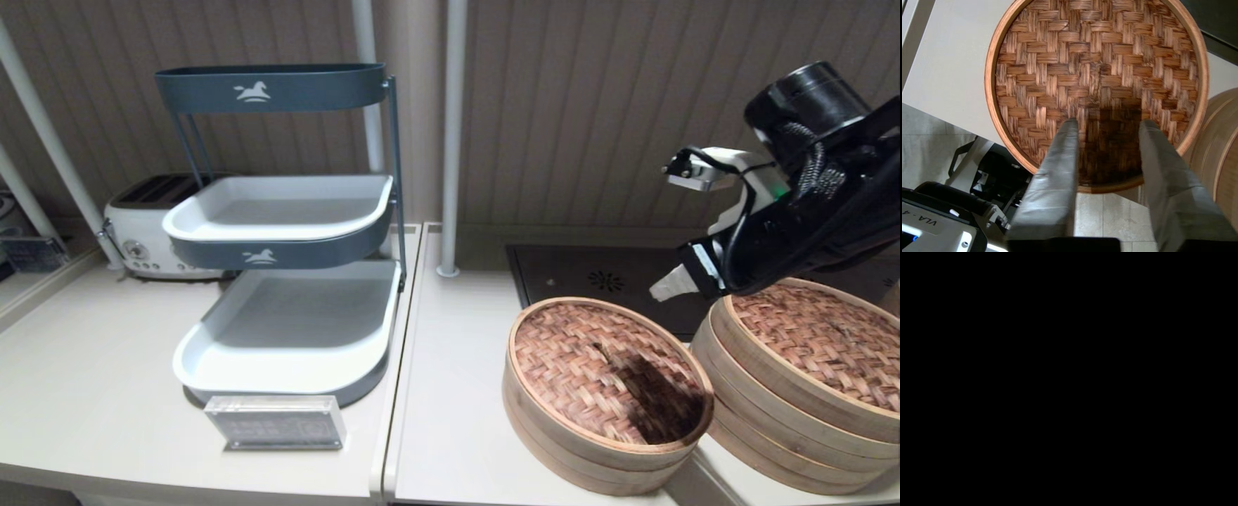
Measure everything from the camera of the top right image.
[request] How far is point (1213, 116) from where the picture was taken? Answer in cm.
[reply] Roughly 27.7cm.
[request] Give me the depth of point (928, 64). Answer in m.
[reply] 0.365m or so.
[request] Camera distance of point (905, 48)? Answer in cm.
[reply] Somewhere near 36.2cm.
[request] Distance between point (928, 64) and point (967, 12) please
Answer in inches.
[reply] Best guess: 4.0in.
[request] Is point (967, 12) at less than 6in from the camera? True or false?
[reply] False
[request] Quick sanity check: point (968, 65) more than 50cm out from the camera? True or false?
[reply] False
